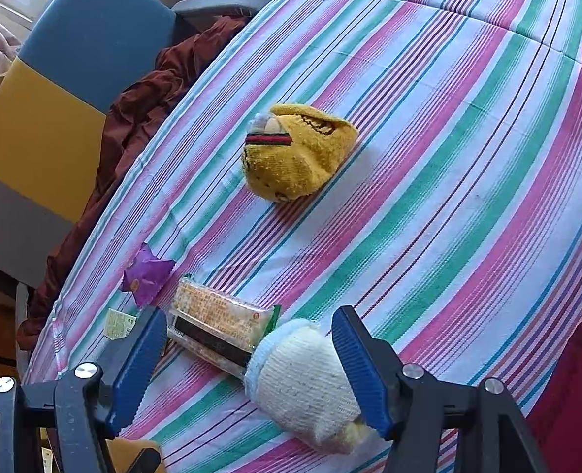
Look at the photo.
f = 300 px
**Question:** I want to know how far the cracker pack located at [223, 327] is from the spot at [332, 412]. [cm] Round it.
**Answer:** Somewhere around 10 cm.

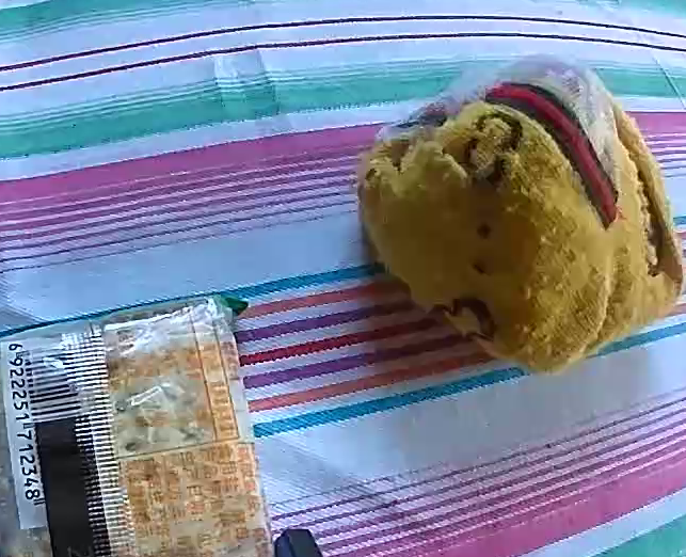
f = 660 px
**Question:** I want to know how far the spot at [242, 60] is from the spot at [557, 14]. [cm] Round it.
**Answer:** Somewhere around 12 cm.

